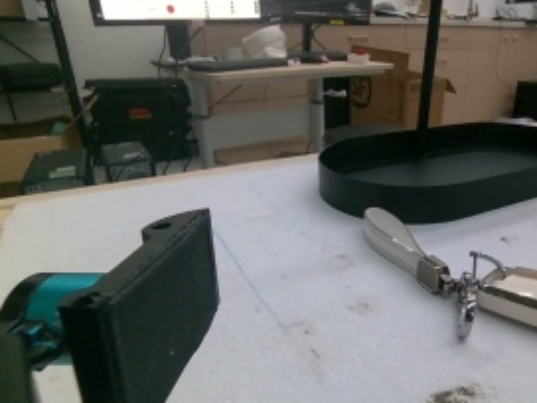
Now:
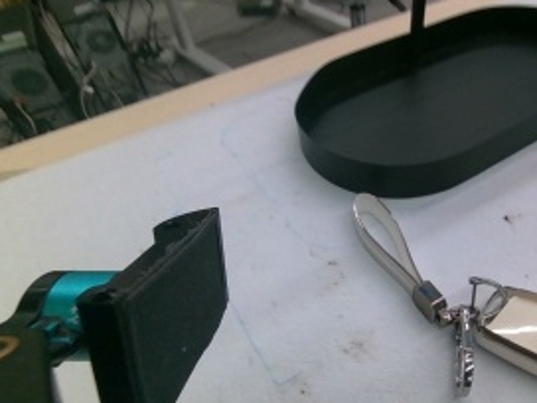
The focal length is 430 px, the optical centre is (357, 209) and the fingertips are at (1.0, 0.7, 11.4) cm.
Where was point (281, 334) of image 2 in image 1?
[289, 295]
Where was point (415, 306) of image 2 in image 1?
[419, 283]
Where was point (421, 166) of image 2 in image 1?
[425, 190]
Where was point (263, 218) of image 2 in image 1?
[281, 228]
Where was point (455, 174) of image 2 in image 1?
[455, 211]
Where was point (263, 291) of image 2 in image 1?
[275, 269]
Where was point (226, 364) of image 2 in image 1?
[232, 310]
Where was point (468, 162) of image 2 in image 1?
[468, 202]
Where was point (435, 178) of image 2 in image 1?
[438, 205]
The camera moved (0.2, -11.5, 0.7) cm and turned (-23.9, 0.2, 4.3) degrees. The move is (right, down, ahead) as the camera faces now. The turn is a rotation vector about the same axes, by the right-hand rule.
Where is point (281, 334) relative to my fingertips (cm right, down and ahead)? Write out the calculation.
Same point in image 1: (289, 295)
Lens distortion: small
With the camera's turn undone = (289, 295) rotated by (23.9, -0.2, -4.3) degrees = (287, 118)
Parallax in y = 118 − 334 = -216 px
Pixels from centre = 118 − 209 = -91 px
Depth = (focal length × move down − pixels from centre × move ahead) / parallax = (430 × (-11.5) − (-91) × 0.7) / (-216) = (-4945 − (-63.7)) / (-216) = -4881.3 / (-216) = 22.6 cm
Right of the camera = (x − centre x) × depth / focal length = (281 − 357) × 22.6 / 430 = -4.0 cm
Down from the camera = (y − centre y) × depth / focal length = (334 − 209) × 22.6 / 430 = 6.6 cm
From the fingertips = (right, down, depth) − fingertips = (-4.0, 6.6, 22.6) − (1.0, 0.7, 11.4) = (-5.0, 5.9, 11.2) cm
Would the fingertips close on that exact spot? no
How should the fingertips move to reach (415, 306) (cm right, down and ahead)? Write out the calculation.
Same point in image 1: (419, 283)
Lens distortion: small
With the camera's turn undone = (419, 283) rotated by (23.9, -0.2, -4.3) degrees = (417, 96)
Parallax in y = 96 − 306 = -210 px
Pixels from centre = 96 − 209 = -113 px
Depth = (focal length × move down − pixels from centre × move ahead) / parallax = (430 × (-11.5) − (-113) × 0.7) / (-210) = (-4945 − (-79.1)) / (-210) = -4865.9 / (-210) = 23.2 cm
Right of the camera = (x − centre x) × depth / focal length = (415 − 357) × 23.2 / 430 = 3.1 cm
Down from the camera = (y − centre y) × depth / focal length = (306 − 209) × 23.2 / 430 = 5.2 cm
From the fingertips = (right, down, depth) − fingertips = (3.1, 5.2, 23.2) − (1.0, 0.7, 11.4) = (2.1, 4.5, 11.8) cm
Would the fingertips close on that exact spot? no
